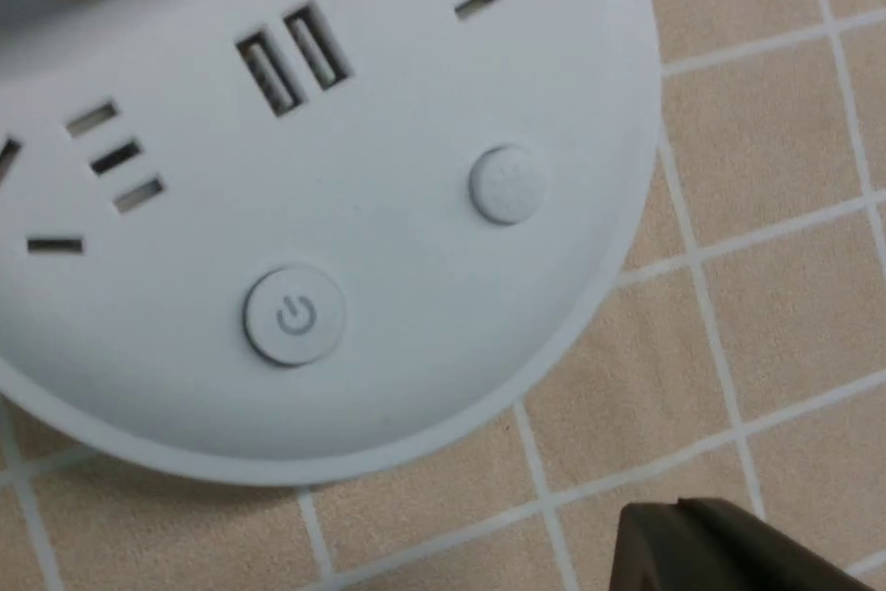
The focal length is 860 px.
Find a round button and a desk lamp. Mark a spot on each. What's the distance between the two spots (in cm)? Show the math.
Round button: pixel (295, 317), depth ≈ 13.0 cm
Desk lamp: pixel (395, 281), depth ≈ 13.5 cm
Offset in the image plane ≈ 1.6 cm
Depth offset = 13.5 - 13.0 = 0.5 cm
Total distance = sqrt(offset in the image plane^2 + depth offset^2) = sqrt(1.6^2 + 0.5^2) = 1.7 cm
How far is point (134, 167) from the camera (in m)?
0.126
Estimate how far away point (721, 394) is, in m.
0.185
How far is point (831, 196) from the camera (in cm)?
19.0
